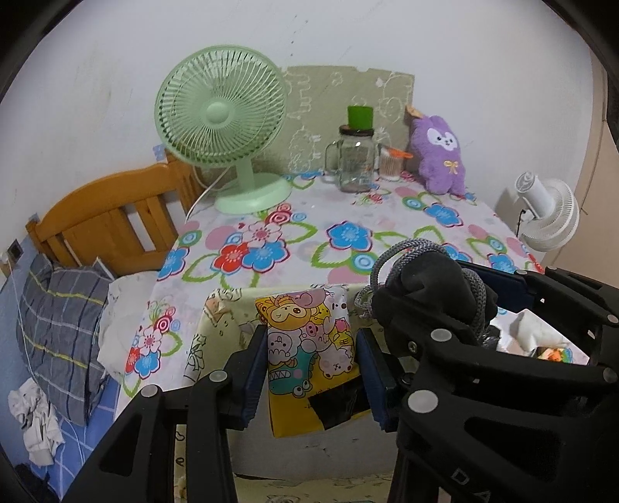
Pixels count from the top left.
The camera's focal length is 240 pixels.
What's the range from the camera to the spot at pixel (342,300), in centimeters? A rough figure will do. 13 centimeters
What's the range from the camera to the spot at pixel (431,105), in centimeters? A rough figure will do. 46 centimeters
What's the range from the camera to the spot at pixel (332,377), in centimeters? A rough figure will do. 10 centimeters
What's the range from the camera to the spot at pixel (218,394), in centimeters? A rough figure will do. 7 centimeters
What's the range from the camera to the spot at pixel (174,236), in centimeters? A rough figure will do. 64 centimeters
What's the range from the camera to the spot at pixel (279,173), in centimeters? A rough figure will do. 58 centimeters
